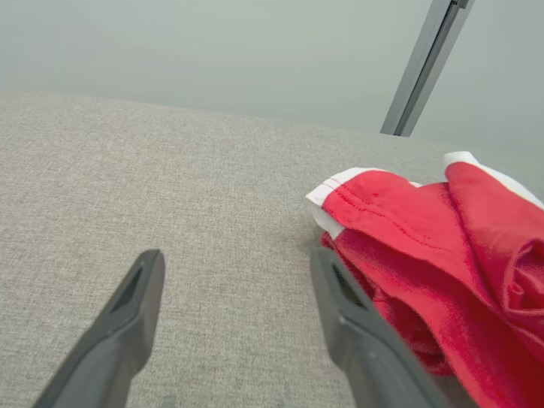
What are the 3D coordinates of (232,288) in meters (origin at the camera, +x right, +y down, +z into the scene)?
(-0.021, 0.046, 0.197)

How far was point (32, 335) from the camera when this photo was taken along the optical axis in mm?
155

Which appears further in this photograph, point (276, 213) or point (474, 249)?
point (276, 213)

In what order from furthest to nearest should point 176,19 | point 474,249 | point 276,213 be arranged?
point 176,19 → point 276,213 → point 474,249

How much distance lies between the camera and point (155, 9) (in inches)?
22.66

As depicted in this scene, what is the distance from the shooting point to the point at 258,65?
63.9cm

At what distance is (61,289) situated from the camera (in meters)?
0.177

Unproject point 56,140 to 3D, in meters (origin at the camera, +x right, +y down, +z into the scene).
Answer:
(-0.176, -0.053, 0.294)

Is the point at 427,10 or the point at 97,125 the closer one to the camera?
the point at 97,125

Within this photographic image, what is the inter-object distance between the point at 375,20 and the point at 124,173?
1.698 feet

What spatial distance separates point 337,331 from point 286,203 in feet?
0.622

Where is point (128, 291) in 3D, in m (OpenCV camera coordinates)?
(-0.034, 0.021, 0.085)

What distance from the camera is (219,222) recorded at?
0.238 meters

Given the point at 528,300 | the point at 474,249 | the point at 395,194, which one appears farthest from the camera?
the point at 395,194

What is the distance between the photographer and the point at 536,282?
0.131 meters

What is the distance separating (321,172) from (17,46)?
578 mm

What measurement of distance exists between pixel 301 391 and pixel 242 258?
0.270ft

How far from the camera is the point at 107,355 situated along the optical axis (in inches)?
2.64

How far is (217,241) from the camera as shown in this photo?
0.224m

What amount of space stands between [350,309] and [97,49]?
2.167 feet

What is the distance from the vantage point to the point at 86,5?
563mm

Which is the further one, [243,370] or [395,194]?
[395,194]

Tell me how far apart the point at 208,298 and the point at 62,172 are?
0.153 m
